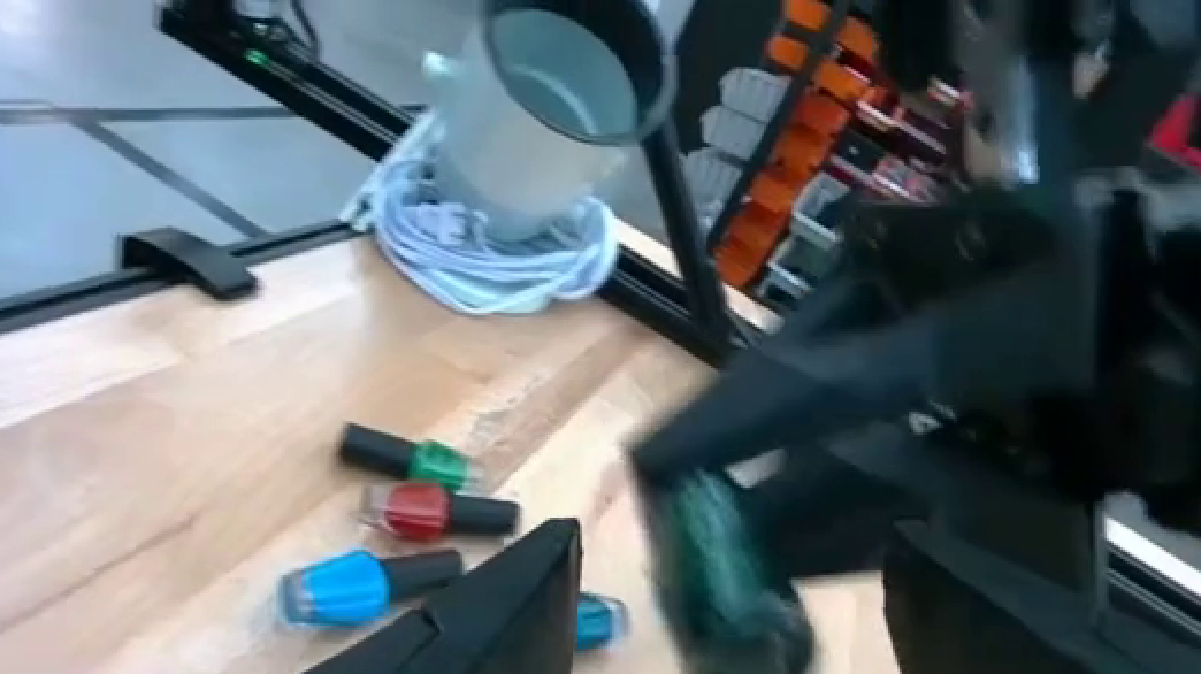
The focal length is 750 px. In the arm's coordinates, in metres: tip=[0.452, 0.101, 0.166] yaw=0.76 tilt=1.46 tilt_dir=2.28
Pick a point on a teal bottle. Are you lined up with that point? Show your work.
Teal bottle: at (721, 585)
Spot straight below the gripper: (727, 544)
Gap right in the image ≈ -0.003 m
Gap up in the image ≈ -0.012 m
Image right, in the arm's axes = (cos(yaw), sin(yaw)) = (cos(0.76), sin(0.76)) = (0.725, 0.689)
Image up, in the arm's axes = (-sin(yaw), cos(yaw)) = (-0.689, 0.725)
Move = gap right × image right + gap up × image up = -0.003 × (0.725, 0.689) + (-0.012) × (-0.689, 0.725) = (0.006, -0.011) m
New position = tip + move = (0.452, 0.101) + (0.006, -0.011) = (0.458, 0.090) m
Distance to move = √(0.006² + (-0.011)²) = 0.013 m
Lined up (within 0.02 m)? 0.013 < 0.02, so yes
